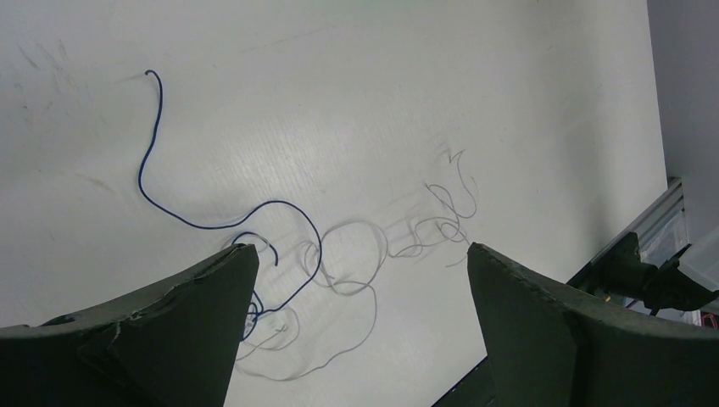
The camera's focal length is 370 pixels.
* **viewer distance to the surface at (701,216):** 0.734 m.
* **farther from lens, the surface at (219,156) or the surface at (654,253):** The surface at (654,253).
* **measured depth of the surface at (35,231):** 0.249 m.
